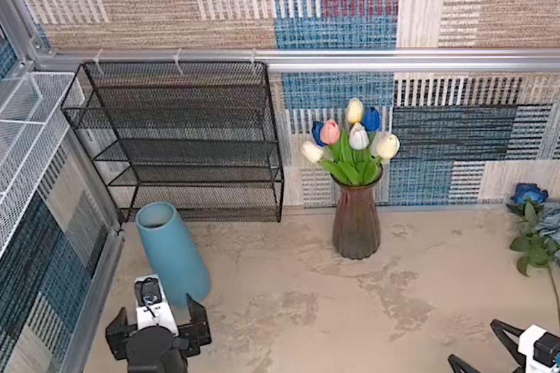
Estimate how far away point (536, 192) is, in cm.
120.6
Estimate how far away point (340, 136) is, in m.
0.962
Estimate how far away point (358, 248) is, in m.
1.105
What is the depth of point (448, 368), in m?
0.989
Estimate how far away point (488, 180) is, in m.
1.235
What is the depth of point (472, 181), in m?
1.250
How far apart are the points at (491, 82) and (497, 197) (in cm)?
31.9
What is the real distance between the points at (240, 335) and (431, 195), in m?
0.553
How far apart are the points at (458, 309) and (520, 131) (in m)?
0.407
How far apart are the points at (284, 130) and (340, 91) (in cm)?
14.8
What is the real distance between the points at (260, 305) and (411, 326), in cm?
30.1
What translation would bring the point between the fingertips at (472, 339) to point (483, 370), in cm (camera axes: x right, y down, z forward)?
0.0, 3.3, -6.4
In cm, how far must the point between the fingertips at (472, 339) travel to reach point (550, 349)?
14.4
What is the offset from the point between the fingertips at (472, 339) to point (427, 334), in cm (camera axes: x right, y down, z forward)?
-3.5, 2.5, 23.0
